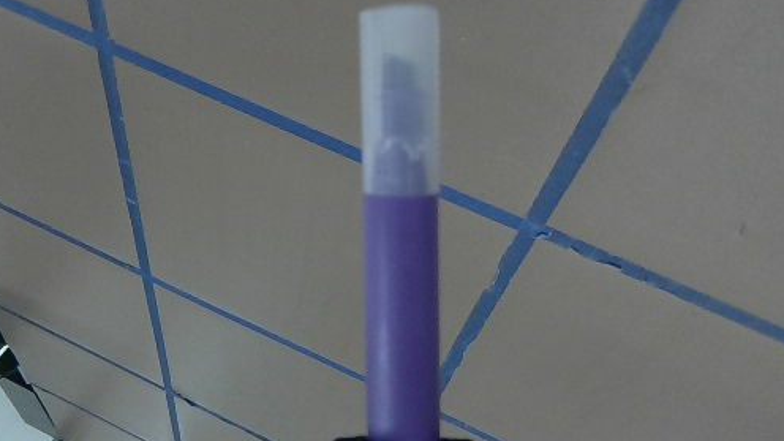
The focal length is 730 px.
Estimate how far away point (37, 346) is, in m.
0.863
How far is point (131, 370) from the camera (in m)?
0.777
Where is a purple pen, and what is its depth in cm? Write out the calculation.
Pixel: (397, 33)
Endpoints: (368, 300), (437, 300)
Size in pixels = 437 − 368 = 69 px
Real size ≈ 1.3 cm
Depth = focal length × real size / size in pixels = 730 × 1.3 / 69 = 13.8 cm
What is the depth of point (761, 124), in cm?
26.3
